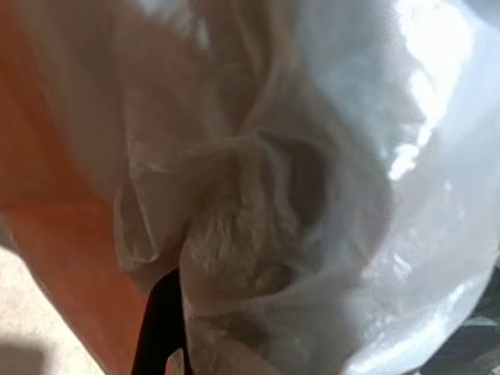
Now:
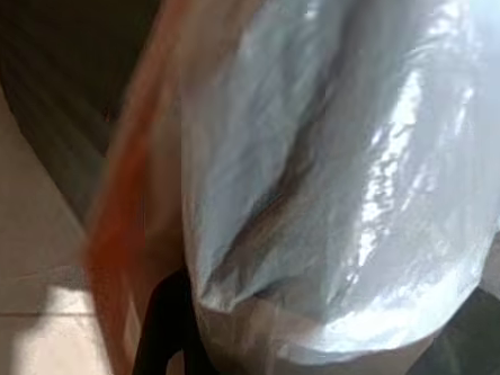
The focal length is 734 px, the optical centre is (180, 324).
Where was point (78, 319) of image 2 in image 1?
out of view
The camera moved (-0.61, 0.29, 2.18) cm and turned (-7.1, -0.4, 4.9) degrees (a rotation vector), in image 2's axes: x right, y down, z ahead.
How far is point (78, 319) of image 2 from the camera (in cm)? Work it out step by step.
Match in image 1: out of view, so can't triangulate
Depth ≈ 40.3 cm
